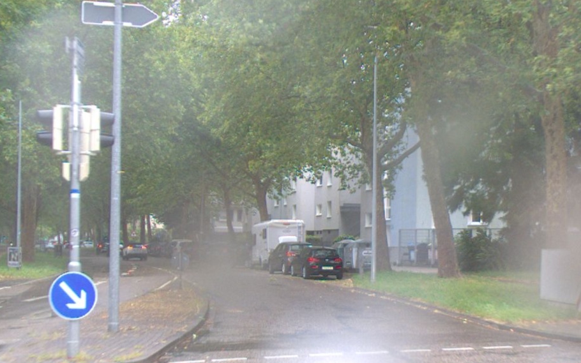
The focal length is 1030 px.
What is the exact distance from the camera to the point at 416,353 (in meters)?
14.6

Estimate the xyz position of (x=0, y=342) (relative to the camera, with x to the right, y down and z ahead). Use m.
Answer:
(-3.69, 1.99, 13.62)

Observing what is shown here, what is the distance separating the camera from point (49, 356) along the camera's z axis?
13.8m

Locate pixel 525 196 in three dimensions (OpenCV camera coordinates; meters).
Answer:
(10.67, 0.61, 46.09)

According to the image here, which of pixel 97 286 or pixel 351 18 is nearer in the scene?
pixel 97 286

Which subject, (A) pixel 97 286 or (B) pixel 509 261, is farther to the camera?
(B) pixel 509 261

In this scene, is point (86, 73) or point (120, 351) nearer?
point (120, 351)

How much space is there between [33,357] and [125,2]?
268 inches

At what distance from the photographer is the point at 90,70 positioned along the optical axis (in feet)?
198

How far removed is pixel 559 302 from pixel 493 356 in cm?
773

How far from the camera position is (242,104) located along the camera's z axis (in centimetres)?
4804

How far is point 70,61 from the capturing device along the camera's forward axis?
5892 cm

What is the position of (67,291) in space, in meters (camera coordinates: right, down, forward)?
(-2.90, 1.38, 13.87)

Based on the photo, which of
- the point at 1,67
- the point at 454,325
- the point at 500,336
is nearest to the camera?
the point at 500,336

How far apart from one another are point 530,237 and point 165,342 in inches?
1521

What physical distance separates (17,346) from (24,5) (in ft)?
56.6

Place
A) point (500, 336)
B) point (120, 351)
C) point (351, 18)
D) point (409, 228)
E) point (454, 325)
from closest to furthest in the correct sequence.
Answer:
point (120, 351) → point (500, 336) → point (454, 325) → point (351, 18) → point (409, 228)

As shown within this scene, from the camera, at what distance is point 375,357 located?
14094 millimetres

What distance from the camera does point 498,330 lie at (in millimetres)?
17989

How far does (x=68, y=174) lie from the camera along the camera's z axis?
5676cm

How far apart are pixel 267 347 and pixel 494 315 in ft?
24.8

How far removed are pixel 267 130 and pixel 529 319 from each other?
27.8 m

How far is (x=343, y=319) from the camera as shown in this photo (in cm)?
2108
